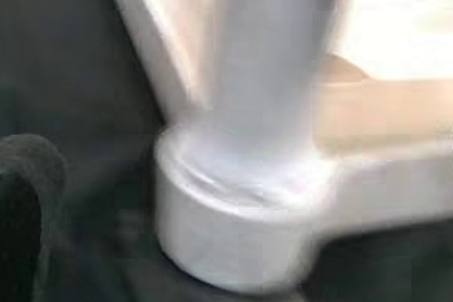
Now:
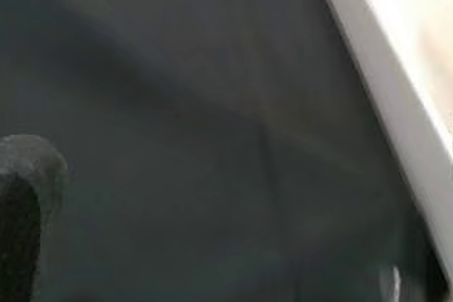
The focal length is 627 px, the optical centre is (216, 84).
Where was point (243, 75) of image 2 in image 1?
[14, 47]
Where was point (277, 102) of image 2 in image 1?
[49, 66]
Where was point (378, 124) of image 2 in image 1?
[150, 69]
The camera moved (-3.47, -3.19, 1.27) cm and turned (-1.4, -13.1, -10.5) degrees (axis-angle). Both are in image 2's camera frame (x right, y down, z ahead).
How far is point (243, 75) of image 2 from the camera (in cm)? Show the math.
Match in image 1: (14, 47)
Lens distortion: small
With the camera's turn undone = (14, 47) rotated by (1.4, 13.1, 10.5) degrees = (174, 12)
Parallax in x = 174 - 243 = -69 px
Pixels from centre = 174 - 216 = -42 px
Depth = (focal length × move right - pixels from centre × move ahead) / parallax = (627 × (-3.47) - (-42) × 1.27) / (-69) = (-2175.69 - (-53.34)) / (-69) = -2122.35 / (-69) = 30.8 cm
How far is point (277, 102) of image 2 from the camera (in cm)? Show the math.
Match in image 1: (49, 66)
Lens distortion: small
With the camera's turn undone = (49, 66) rotated by (1.4, 13.1, 10.5) degrees = (202, 35)
Parallax in x = 202 - 277 = -75 px
Pixels from centre = 202 - 216 = -14 px
Depth = (focal length × move right - pixels from centre × move ahead) / parallax = (627 × (-3.47) - (-14) × 1.27) / (-75) = (-2175.69 - (-17.78)) / (-75) = -2157.91 / (-75) = 28.8 cm
